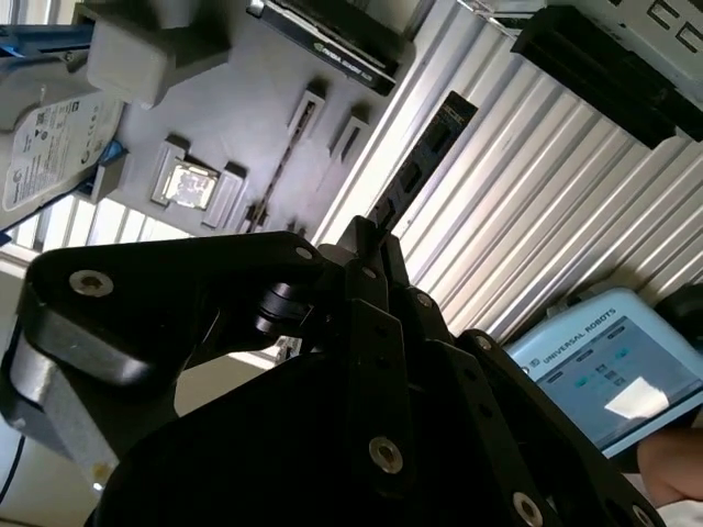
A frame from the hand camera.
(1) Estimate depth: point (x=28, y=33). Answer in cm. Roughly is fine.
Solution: 20 cm
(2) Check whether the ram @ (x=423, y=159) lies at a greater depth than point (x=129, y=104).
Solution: no
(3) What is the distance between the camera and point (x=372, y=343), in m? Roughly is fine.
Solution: 0.09 m
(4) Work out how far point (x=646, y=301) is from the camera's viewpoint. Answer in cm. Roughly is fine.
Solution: 43 cm
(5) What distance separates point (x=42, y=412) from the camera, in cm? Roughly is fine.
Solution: 7 cm
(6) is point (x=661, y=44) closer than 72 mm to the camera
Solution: no
